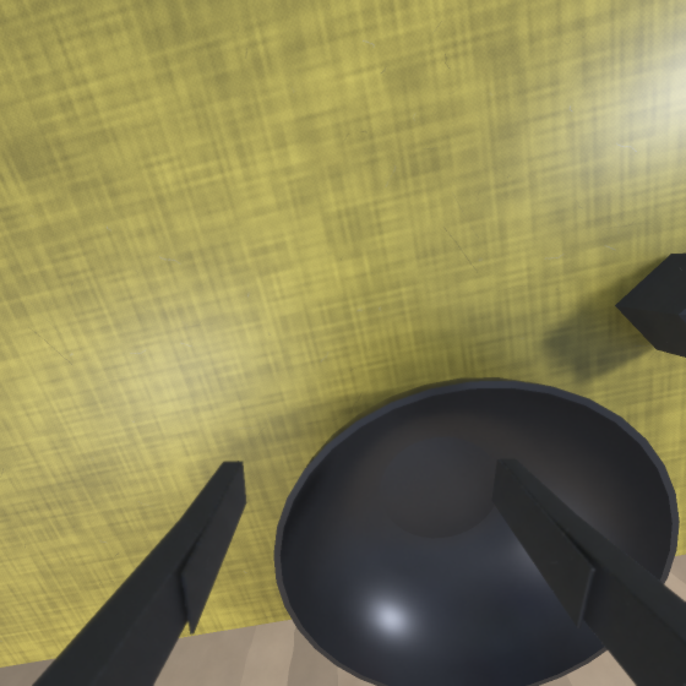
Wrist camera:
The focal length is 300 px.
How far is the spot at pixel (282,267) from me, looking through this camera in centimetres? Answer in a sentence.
The distance from the camera to the spot at pixel (282,267) is 15.4 cm.
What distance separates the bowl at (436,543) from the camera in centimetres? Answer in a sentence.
Relative to the camera, the bowl at (436,543) sits at a depth of 19.1 cm.
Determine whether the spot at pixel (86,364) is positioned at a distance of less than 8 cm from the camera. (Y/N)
N.
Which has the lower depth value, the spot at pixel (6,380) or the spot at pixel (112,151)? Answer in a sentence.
Looking at the spot at pixel (6,380) and the spot at pixel (112,151), what sits nearer the lens is the spot at pixel (112,151).
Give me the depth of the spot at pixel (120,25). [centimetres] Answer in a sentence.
The spot at pixel (120,25) appears at a camera distance of 12.9 cm.
